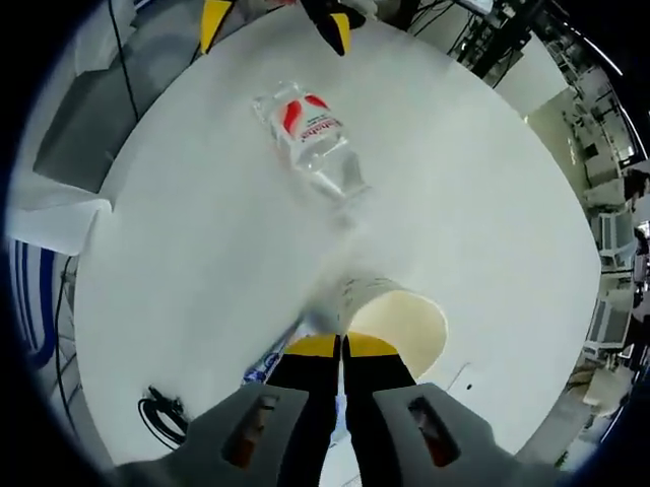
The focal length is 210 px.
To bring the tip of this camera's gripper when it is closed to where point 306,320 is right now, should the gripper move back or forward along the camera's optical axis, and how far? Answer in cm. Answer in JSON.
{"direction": "forward", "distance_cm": 3.8}

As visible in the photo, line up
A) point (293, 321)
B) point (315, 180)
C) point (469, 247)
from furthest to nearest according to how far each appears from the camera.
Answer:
point (469, 247) > point (293, 321) > point (315, 180)

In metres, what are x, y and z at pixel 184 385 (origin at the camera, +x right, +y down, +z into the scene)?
(-0.181, 0.177, 0.156)

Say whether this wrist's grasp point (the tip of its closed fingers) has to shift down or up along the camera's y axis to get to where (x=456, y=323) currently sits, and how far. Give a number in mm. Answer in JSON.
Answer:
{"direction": "down", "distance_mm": 42}

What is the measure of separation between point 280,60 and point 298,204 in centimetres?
22.0

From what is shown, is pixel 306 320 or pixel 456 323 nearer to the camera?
pixel 306 320

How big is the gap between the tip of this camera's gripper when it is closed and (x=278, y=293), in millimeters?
85

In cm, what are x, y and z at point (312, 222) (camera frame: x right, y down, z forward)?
(-2.2, -1.2, 19.4)

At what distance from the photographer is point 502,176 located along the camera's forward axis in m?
0.23

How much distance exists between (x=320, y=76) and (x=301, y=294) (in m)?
0.26

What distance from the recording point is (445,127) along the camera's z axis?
0.22 meters

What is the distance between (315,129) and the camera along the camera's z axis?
14.6cm

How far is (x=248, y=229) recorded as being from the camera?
0.19 m

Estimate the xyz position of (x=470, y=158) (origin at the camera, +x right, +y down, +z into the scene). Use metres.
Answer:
(0.171, -0.099, 0.223)

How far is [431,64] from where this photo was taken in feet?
0.80

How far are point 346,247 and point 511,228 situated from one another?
229 millimetres

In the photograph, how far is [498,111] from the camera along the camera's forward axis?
248 mm

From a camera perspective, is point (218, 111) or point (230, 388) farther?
point (218, 111)

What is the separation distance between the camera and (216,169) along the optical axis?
0.624ft

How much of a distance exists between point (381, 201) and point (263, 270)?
0.13 m

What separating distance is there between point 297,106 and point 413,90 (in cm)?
18.3

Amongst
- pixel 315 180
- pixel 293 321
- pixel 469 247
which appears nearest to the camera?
pixel 315 180

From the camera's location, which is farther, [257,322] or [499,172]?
[499,172]

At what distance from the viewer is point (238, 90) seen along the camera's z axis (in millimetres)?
203

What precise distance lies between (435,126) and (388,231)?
6.07 inches

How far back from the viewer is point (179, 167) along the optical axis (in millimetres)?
186

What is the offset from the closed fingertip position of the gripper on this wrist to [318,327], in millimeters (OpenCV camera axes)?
(-28, 28, 56)
